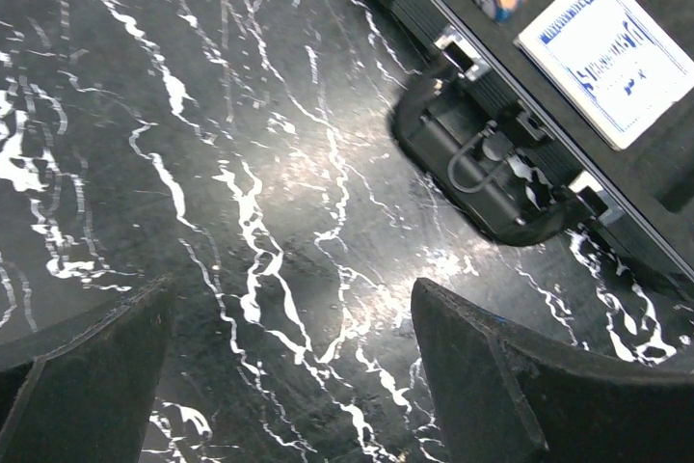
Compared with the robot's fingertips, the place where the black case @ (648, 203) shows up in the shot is higher.
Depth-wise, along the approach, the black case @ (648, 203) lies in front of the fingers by 92 mm.
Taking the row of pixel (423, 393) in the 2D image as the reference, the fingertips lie above it.
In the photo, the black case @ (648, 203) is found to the right of the gripper.
